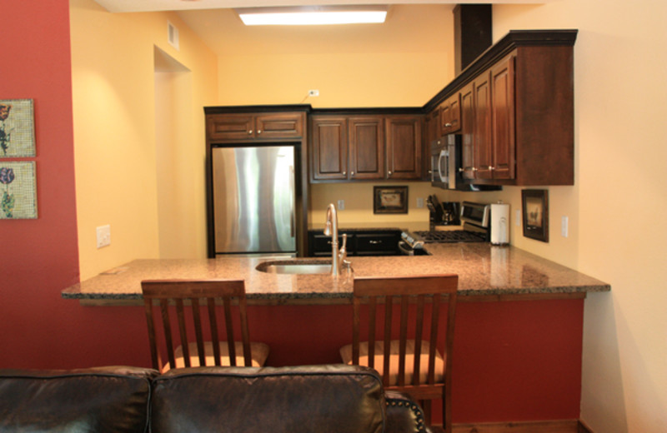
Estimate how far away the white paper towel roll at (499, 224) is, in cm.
330.7
